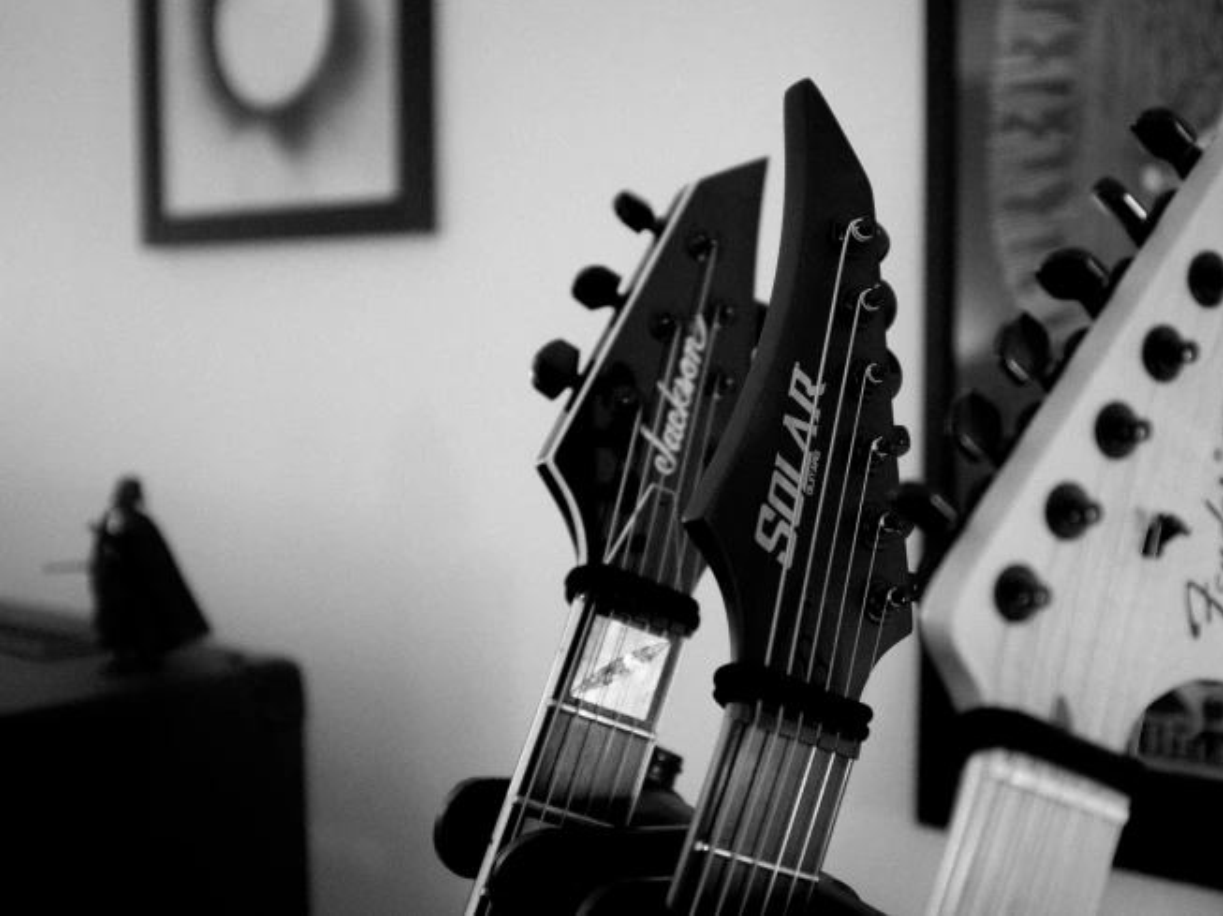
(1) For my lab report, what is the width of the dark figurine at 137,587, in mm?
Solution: 49
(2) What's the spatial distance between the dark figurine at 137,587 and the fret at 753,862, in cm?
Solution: 50.3
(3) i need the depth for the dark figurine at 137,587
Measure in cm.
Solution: 87.1
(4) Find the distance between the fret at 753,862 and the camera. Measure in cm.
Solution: 50.2
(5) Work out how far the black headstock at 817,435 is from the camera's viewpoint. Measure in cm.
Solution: 51.2
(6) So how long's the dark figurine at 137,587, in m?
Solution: 0.101
